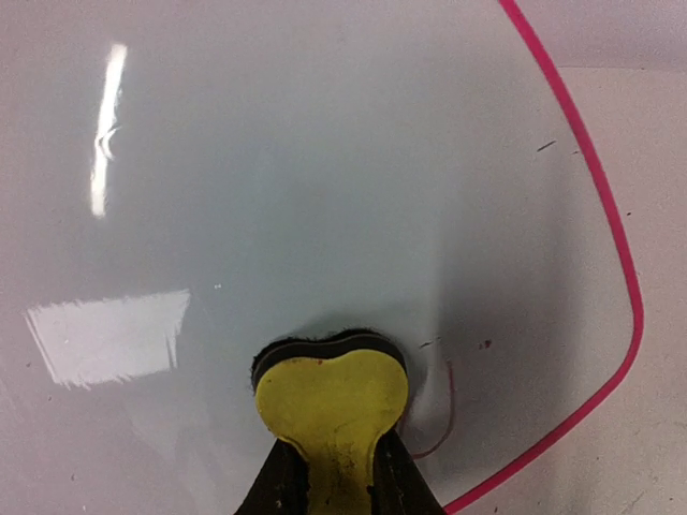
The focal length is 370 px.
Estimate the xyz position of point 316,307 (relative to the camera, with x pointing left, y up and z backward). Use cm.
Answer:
(0.5, -1.3, -9.8)

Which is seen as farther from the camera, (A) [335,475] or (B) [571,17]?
(B) [571,17]

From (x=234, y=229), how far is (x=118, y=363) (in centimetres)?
5.5

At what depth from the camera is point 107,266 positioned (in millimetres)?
92

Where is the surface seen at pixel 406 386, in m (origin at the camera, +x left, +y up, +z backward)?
(-0.016, -0.030, -0.081)

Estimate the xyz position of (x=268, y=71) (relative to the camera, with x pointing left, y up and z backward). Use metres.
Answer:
(0.018, 0.051, -0.092)

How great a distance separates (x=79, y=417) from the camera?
0.313 ft

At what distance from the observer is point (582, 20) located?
0.934 feet

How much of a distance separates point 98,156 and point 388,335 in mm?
97

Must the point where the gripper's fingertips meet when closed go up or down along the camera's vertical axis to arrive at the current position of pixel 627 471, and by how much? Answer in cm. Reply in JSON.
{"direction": "down", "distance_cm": 4.0}

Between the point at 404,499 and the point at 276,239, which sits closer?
the point at 404,499

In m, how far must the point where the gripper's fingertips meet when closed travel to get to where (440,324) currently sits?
0.043

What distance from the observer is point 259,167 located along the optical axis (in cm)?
9.4

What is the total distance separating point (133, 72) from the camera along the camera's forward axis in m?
0.087

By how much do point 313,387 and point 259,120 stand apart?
0.069 m

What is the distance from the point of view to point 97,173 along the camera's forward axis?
0.089 m

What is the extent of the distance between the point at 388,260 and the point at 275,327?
0.035 metres

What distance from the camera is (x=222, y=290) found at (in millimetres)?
96

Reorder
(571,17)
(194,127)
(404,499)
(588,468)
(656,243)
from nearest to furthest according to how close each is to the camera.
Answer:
(404,499) < (194,127) < (588,468) < (656,243) < (571,17)

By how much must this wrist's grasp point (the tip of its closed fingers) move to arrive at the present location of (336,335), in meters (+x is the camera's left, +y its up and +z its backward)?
(0.002, 0.031, -0.004)

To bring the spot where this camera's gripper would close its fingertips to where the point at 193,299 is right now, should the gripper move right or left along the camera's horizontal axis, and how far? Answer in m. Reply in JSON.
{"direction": "left", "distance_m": 0.041}

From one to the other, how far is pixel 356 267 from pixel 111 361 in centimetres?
7.9

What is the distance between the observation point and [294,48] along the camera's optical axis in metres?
0.092

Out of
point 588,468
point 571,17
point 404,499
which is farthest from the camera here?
point 571,17

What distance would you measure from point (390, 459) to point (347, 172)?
0.072m

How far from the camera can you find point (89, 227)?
3.55 inches
